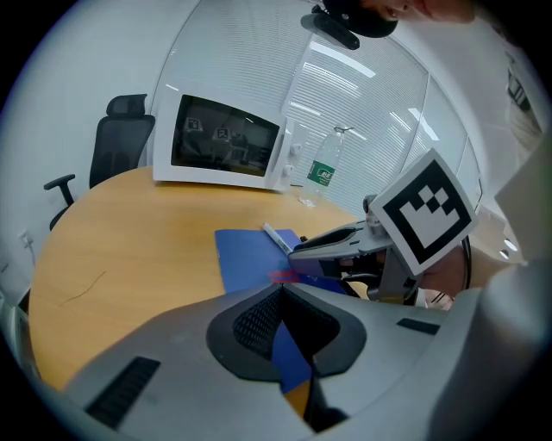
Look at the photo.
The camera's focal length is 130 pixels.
Operator: Could you estimate how far the point at (362,182) is from the camera?
Robot: Around 897 mm.
Operator: In terms of depth, which comes first from the camera: the point at (196,289) or the point at (188,218)?
Robot: The point at (196,289).
Operator: For this photo, is the point at (377,213) or the point at (291,267) closer to the camera?
Robot: The point at (377,213).
Operator: Quick one: depth of the point at (232,180)?
Robot: Around 352 mm.
Operator: What's the distance from my viewpoint to the point at (166,276)?
Robot: Around 108 mm.
Operator: What is the direct line distance between the point at (232,180) and the point at (377,213)?
Robot: Around 357 mm.
